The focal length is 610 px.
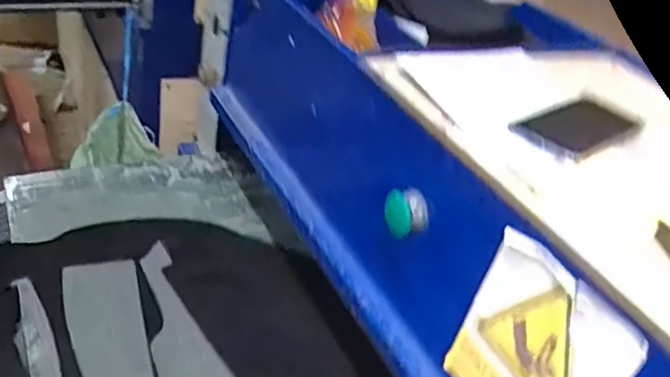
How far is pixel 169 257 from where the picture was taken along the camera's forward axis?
806mm

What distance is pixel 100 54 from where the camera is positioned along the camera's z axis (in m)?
2.477

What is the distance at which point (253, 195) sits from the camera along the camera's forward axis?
0.977 m

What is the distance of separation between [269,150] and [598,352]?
63.1 centimetres

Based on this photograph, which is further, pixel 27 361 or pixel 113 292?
pixel 113 292

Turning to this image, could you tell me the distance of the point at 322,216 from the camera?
76.5 cm

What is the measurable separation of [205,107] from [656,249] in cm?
81.5

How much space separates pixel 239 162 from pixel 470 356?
575mm

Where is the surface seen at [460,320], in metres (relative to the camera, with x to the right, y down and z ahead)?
(0.112, 0.117, 0.543)

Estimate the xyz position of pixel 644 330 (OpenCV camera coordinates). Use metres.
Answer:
(0.193, 0.089, 0.380)

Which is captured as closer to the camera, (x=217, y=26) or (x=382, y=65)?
(x=382, y=65)

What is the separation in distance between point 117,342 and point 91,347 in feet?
0.094

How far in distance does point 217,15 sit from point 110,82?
5.721ft

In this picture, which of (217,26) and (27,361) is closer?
(27,361)

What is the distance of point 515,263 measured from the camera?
46.5 cm

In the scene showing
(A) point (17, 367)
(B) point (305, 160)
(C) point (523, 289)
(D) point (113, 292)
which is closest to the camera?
(C) point (523, 289)

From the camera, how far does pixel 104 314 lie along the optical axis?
0.736 meters

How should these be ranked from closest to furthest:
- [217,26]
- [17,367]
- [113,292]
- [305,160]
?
[17,367] → [113,292] → [305,160] → [217,26]

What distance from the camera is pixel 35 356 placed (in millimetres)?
642

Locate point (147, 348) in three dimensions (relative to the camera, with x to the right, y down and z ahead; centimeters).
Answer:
(-22.1, 18.9, 71.9)

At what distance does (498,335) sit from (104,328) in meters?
0.472

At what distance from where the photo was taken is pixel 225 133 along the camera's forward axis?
104.8 cm

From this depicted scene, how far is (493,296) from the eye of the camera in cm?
49.2
